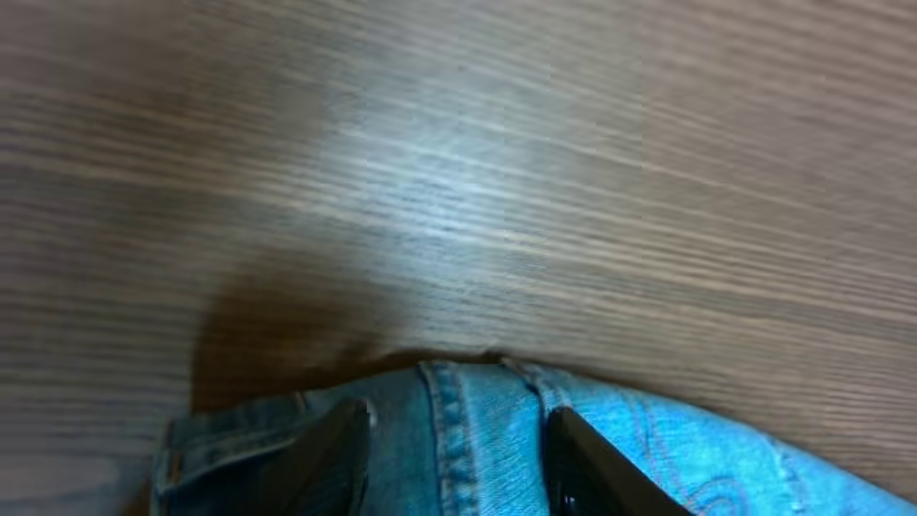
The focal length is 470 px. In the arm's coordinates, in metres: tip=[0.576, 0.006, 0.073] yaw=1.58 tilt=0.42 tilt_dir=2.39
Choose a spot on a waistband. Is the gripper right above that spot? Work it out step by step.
Waistband: at (473, 387)
Where the gripper would land: (394, 320)
Error right in the image ~ 0.019 m
Error up in the image ~ -0.014 m
Image right, in the arm's axes = (cos(yaw), sin(yaw)) = (cos(1.58), sin(1.58)) = (-0.009, 1.000)
Image up, in the arm's axes = (-sin(yaw), cos(yaw)) = (-1.000, -0.009)
Move = error right * image right + error up * image up = 0.019 * (-0.009, 1.000) + (-0.014) * (-1.000, -0.009) = (0.014, 0.019) m
Target = tip + move = (0.576, 0.006) + (0.014, 0.019) = (0.590, 0.025) m
Length of the move = sqrt(0.014**2 + 0.019**2) = 0.024 m
Lined up (within 0.02 m)? 0.024 >= 0.02, so no
